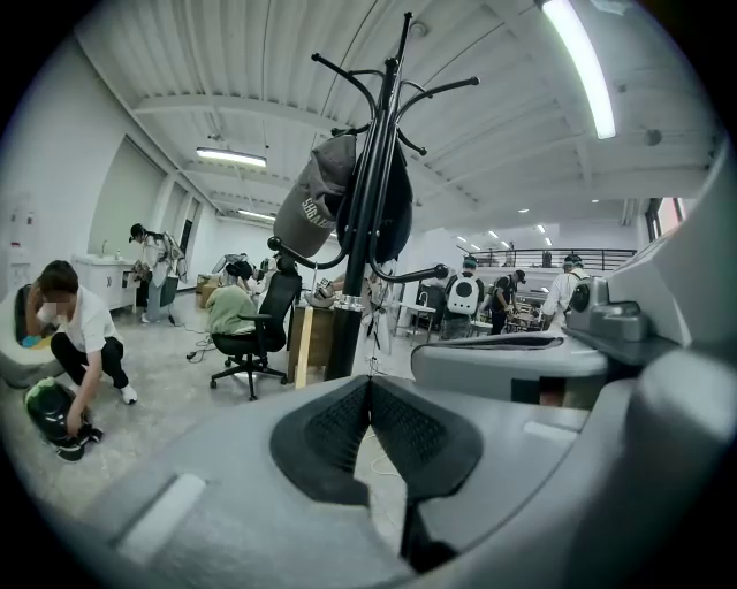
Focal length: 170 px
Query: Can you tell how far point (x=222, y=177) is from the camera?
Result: about 2.66 m
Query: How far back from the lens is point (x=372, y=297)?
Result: about 1.33 m
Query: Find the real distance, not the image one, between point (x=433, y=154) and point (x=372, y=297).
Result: about 2.18 m
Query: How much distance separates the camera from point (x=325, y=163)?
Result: about 0.28 m
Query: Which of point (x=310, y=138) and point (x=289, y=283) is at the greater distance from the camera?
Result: point (x=310, y=138)
